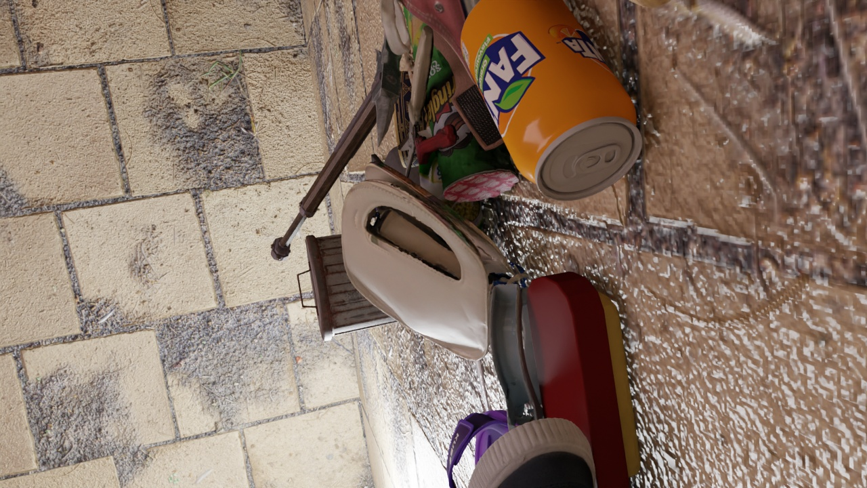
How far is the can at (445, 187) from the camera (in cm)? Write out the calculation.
Edges: (450, 118), (468, 220)
Physical size across the line of sight ≈ 11.5 cm
Size in the image = √((468 − 450)² + (220 − 118)²) = 104 px
Focal length ≈ 620 px
Depth = focal length × physical size ÷ size in the image = 620 × 11.5 ÷ 104 = 68.6 cm
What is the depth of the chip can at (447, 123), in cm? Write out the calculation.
Edges: (402, 8), (491, 198)
Physical size across the line of sight ≈ 20.2 cm
Size in the image = √((491 − 402)² + (198 − 8)²) = 210 px
Depth = focal length × physical size ÷ size in the image = 620 × 20.2 ÷ 210 = 59.6 cm
